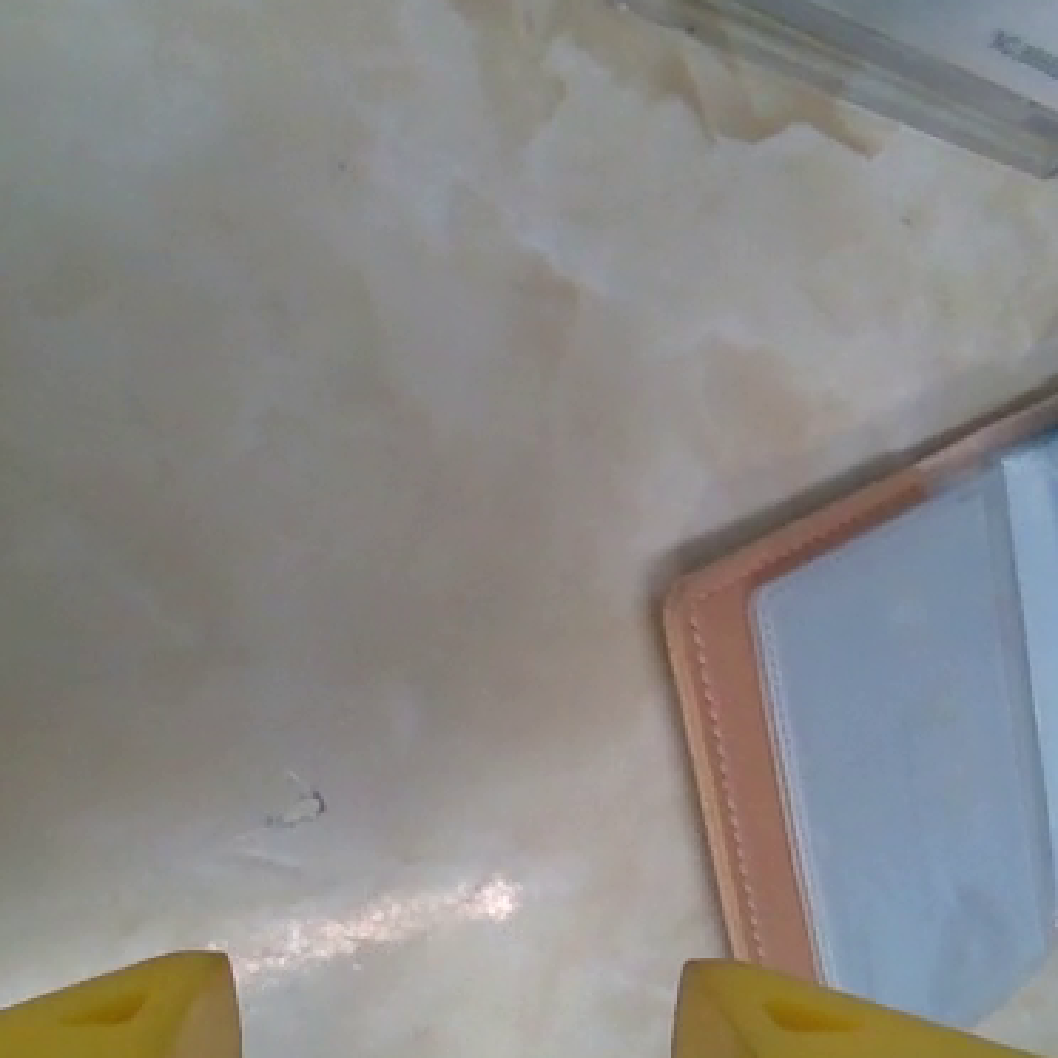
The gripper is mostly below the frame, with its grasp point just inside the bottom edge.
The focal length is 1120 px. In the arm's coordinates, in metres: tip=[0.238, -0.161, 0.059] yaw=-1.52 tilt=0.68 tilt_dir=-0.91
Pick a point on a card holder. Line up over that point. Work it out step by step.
Card holder: at (962, 681)
Going straight down, the gripper lands at: (240, 863)
Error right in the picture ≈ 0.125 m
Error up in the picture ≈ 0.014 m
Picture right, in the arm's axes = (cos(yaw), sin(yaw)) = (cos(-1.52), sin(-1.52)) = (0.051, -0.999)
Picture up, in the arm's axes = (-sin(yaw), cos(yaw)) = (0.999, 0.051)
Move = error right × picture right + error up × picture up = 0.125 × (0.051, -0.999) + 0.014 × (0.999, 0.051) = (0.020, -0.124) m
New position = tip + move = (0.238, -0.161) + (0.020, -0.124) = (0.258, -0.285) m
Length of the move = √(0.020² + (-0.124)²) = 0.126 m
Lined up before moving (within 0.02 m)? 0.126 ≥ 0.02, so no
